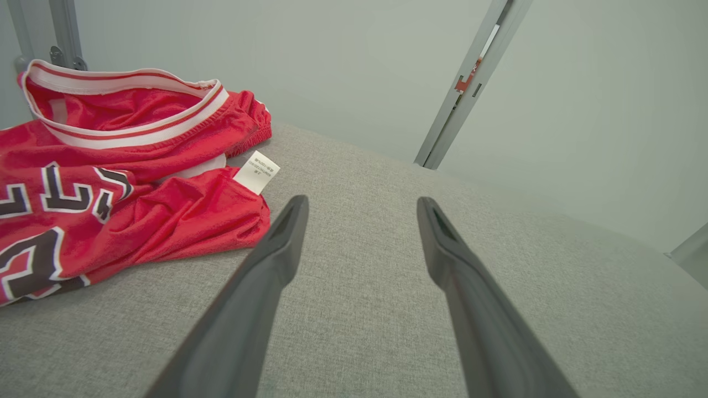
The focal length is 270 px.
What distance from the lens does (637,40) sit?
0.588m

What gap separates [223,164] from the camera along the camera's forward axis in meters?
0.275

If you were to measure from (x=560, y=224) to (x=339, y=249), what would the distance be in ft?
1.426

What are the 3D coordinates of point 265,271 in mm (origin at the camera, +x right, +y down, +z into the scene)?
(-24, 22, 73)

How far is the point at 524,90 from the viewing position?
67.1 centimetres

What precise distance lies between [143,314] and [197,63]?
0.712 m

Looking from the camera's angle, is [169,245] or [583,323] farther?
[583,323]

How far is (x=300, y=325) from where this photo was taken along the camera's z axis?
0.193 metres

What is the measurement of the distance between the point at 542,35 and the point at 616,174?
49.2cm

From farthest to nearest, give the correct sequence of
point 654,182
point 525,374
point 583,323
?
1. point 654,182
2. point 583,323
3. point 525,374

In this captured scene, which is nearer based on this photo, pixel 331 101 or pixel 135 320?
pixel 135 320

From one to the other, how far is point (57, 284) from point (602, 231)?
30.14 inches

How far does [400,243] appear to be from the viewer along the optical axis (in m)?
0.285

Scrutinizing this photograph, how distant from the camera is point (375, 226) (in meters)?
0.294

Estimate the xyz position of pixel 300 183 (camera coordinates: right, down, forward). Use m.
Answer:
(-0.063, -0.007, 0.317)

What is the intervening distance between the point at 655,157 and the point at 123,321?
1.173 meters

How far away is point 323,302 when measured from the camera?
0.211 metres

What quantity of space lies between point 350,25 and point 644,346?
73.4 centimetres

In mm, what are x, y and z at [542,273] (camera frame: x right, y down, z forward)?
(227, 100, 317)

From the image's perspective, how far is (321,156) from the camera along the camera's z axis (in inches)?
15.37

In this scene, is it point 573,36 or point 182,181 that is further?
point 573,36

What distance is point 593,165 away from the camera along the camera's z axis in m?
0.759

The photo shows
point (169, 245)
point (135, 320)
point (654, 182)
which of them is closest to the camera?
point (135, 320)
